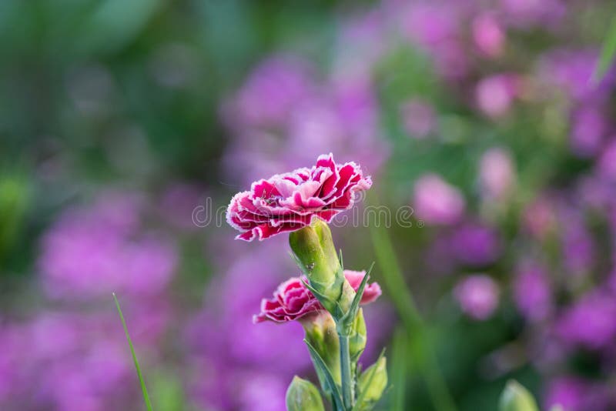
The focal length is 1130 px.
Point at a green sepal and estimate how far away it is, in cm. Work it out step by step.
Position in the image: (325, 344)
Edge pixels: (317, 316), (329, 393)
Apparent size = √((329 - 317)² + (393 - 316)²) = 78 px
Physical size ≈ 2.3 cm
Depth = focal length × physical size / apparent size = 1130 × 2.3 / 78 = 33.3 cm
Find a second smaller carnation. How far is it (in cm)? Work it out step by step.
Position in the image: (305, 300)
Edge pixels: (254, 315), (377, 283)
Apparent size = √((377 - 254)² + (315 - 283)²) = 127 px
Physical size ≈ 3.7 cm
Depth = focal length × physical size / apparent size = 1130 × 3.7 / 127 = 32.9 cm
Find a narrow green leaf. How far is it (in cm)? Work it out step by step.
Position in the image: (357, 297)
Edge pixels: (348, 320), (373, 262)
Apparent size = √((373 - 348)² + (320 - 262)²) = 63 px
Physical size ≈ 1.8 cm
Depth = focal length × physical size / apparent size = 1130 × 1.8 / 63 = 32.3 cm
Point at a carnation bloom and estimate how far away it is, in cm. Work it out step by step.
Position in the image: (296, 198)
Edge pixels: (229, 222), (368, 176)
Apparent size = √((368 - 229)² + (222 - 176)²) = 146 px
Physical size ≈ 4.0 cm
Depth = focal length × physical size / apparent size = 1130 × 4.0 / 146 = 31.0 cm
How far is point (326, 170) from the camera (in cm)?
30.8
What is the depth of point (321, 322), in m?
0.338
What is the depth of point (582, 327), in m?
0.494
